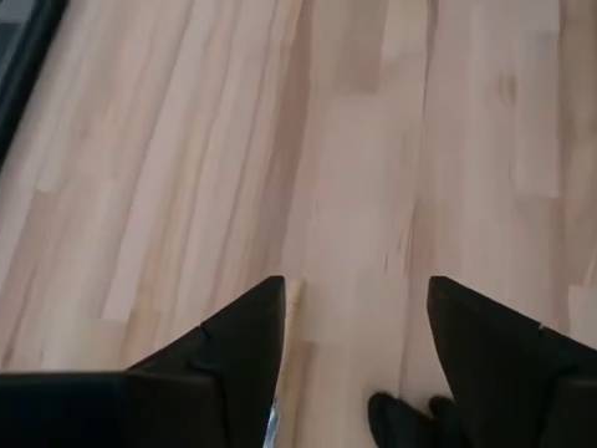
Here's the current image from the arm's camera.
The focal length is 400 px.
the spot at pixel 56,293 observed depth: 35.5 centimetres
the spot at pixel 5,137 depth estimate: 39.7 centimetres
the spot at pixel 299,426 / the spot at pixel 223,359 distance: 28.5 centimetres
camera depth of the spot at pixel 107,331: 34.3 centimetres
